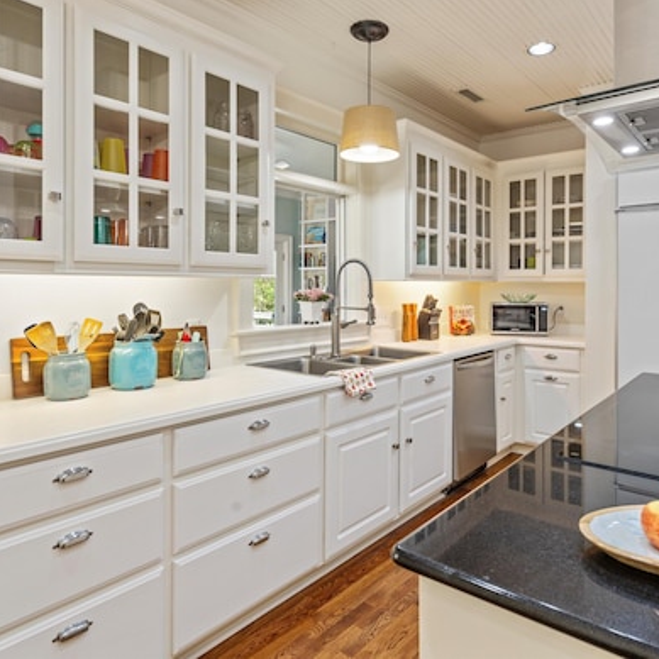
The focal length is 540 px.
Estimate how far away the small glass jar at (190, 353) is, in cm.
228.3
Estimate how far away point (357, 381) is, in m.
2.441
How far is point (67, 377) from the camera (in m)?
1.892
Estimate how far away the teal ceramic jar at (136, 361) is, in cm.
206.8
